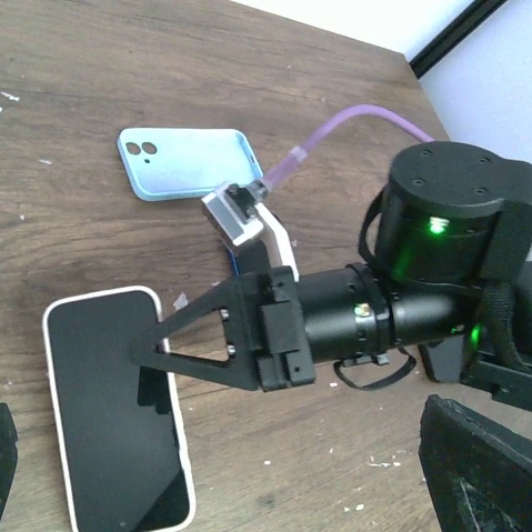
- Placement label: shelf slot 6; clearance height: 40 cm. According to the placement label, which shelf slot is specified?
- The placement label specifies shelf slot 6.
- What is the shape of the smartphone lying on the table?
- The smartphone is rectangular with rounded corners.
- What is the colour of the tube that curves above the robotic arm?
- The tube is light purple.
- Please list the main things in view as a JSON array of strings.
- ["smartphone", "phone case", "robotic arm with gripper", "flexible tube", "wooden table"]
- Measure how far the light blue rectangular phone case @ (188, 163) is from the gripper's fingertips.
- That's about 14.8 in.
